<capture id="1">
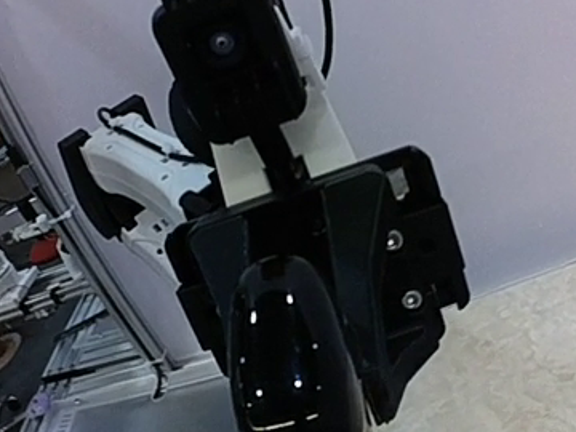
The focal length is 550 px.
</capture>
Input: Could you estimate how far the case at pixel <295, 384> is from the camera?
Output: 8.5 cm from the camera.
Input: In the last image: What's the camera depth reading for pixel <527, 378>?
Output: 54.7 cm.
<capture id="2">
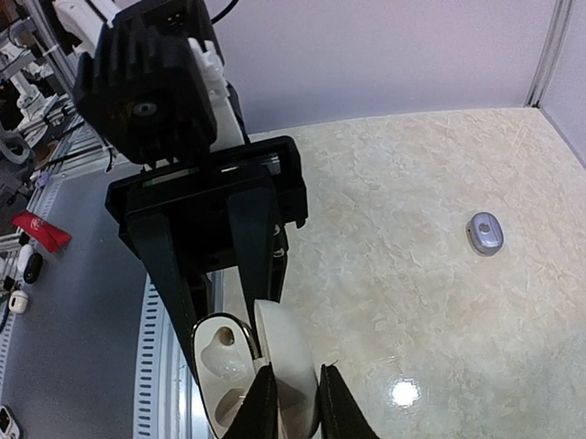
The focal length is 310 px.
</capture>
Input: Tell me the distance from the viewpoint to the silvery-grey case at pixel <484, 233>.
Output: Estimated at 37.8 cm.
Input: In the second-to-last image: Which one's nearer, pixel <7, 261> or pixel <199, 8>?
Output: Pixel <199, 8>, I think.
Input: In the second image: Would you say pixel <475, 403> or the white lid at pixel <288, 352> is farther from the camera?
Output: Probably pixel <475, 403>.
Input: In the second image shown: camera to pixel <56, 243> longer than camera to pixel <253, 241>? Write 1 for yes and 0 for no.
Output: 1
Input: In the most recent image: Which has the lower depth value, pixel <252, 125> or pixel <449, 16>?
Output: That's pixel <449, 16>.
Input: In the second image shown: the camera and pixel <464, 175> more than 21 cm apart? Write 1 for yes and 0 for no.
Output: 1
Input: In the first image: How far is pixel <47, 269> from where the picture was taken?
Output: 132.5 cm from the camera.
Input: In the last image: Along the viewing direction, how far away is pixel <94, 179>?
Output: Its depth is about 60.3 cm.
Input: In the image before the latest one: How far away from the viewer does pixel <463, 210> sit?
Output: 68.6 cm.
